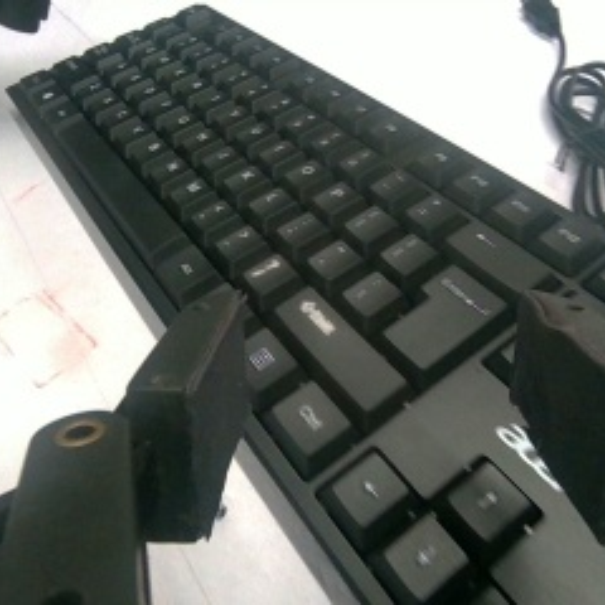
Tell me the distance from the camera to the black keyboard. (Unit: centimeters) Leave out the unit.
21
Tell me the distance from the camera to the Enter key at x=457, y=321. (Unit: centimeters) Leave out the unit.
15
Tell me how wide the Enter key at x=457, y=321 is. (Unit: centimeters) Leave out the unit.
2
